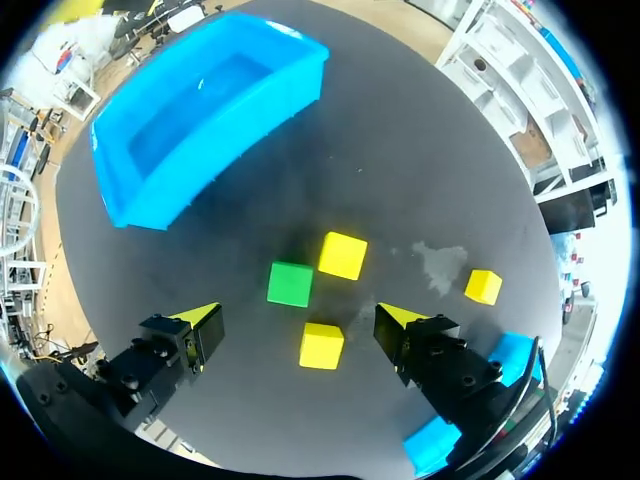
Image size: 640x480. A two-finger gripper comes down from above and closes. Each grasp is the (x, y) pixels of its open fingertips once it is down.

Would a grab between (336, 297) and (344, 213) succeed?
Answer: Yes

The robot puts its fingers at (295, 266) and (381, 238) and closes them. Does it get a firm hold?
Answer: No

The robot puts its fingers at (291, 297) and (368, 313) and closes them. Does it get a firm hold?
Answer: No

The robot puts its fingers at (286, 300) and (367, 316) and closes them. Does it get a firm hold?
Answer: No

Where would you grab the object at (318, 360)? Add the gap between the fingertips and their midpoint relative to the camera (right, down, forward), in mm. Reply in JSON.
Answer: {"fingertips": [[289, 336], [349, 345]], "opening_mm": 52, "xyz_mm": [11, 92, 163]}

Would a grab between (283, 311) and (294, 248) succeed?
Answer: Yes

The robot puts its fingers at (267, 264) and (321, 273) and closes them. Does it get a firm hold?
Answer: No

